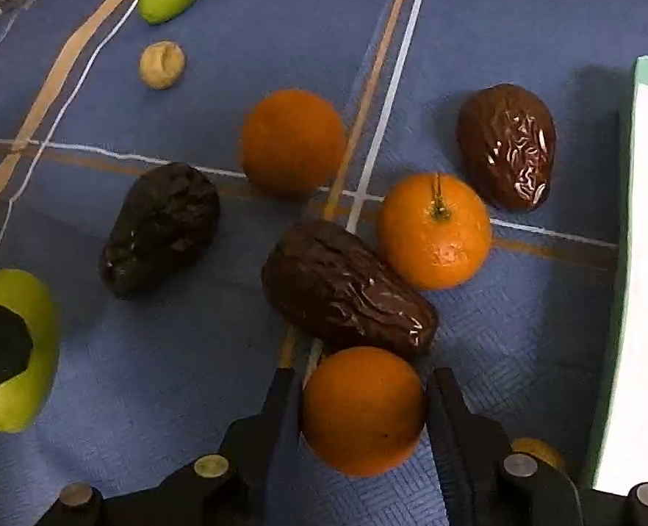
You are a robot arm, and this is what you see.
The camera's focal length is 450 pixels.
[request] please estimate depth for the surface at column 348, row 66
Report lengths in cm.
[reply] Approximately 18.4 cm.
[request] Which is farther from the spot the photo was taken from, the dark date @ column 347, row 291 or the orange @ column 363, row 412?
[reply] Looks like the dark date.
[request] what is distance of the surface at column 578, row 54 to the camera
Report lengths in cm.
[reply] About 15.8 cm from the camera.
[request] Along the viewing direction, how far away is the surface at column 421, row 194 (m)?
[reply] The depth is 0.125 m.
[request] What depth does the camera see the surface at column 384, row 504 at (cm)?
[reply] Somewhere near 11.9 cm.
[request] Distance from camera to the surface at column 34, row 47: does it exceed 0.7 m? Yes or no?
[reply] no
